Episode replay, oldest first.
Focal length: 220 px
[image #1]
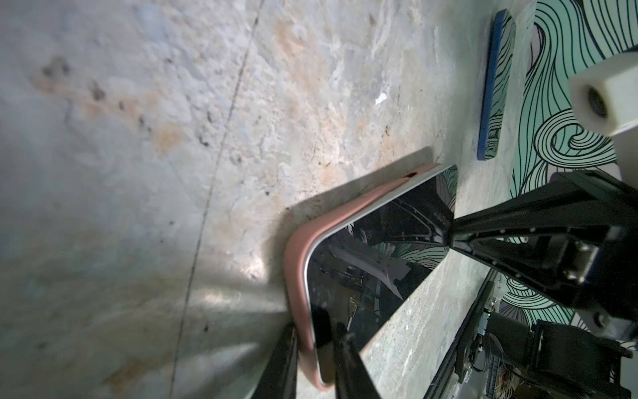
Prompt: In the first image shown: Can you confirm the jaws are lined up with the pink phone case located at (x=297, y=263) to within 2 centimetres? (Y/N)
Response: N

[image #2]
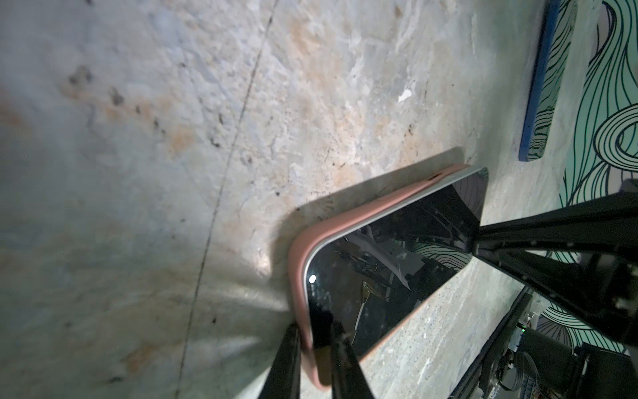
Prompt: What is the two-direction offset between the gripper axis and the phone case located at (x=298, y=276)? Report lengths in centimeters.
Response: left: 0.5 centimetres; up: 3.1 centimetres

